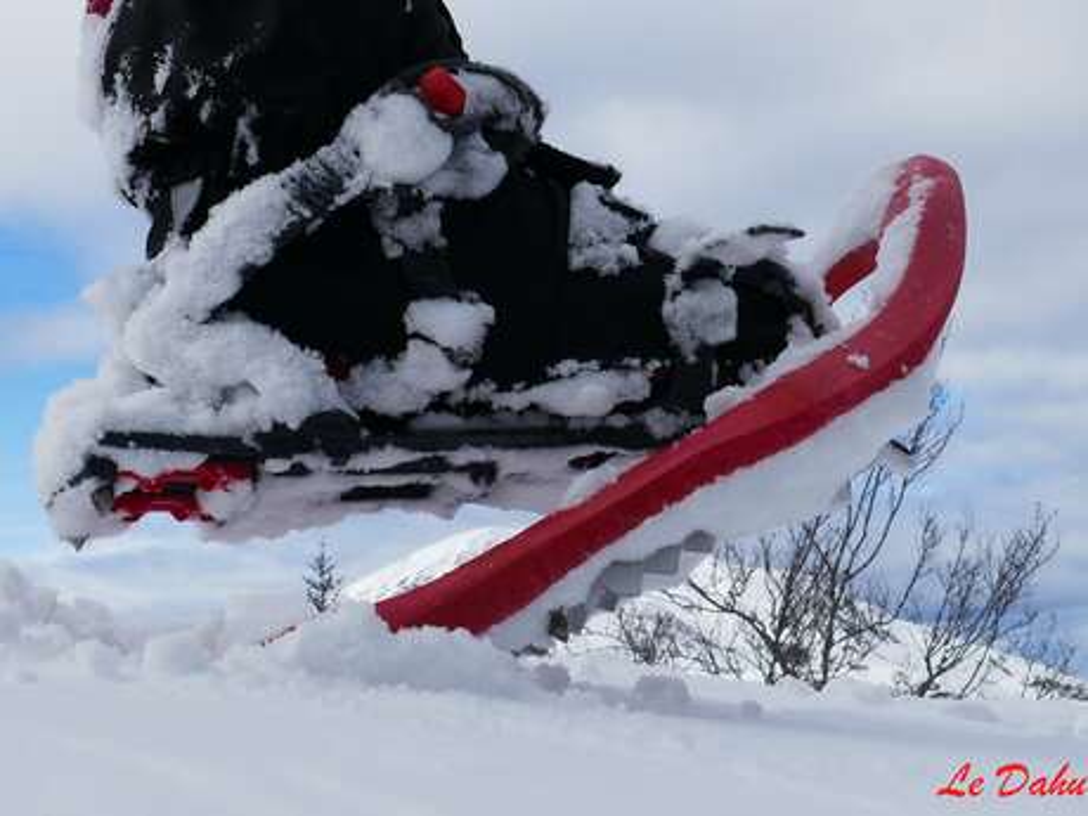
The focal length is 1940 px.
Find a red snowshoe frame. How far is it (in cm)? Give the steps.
Pixel: (729, 431)
Opposite edges: (393, 625), (966, 247)
Size in pixels = √((966 − 393)² + (625 − 247)²) = 686 px
True size ≈ 33.0 cm
Distance from the camera = focal length × true size ÷ size in pixels = 1940 × 33.0 ÷ 686 = 93.3 cm
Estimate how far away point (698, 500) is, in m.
0.922
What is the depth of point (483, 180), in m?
0.996
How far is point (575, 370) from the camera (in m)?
1.017
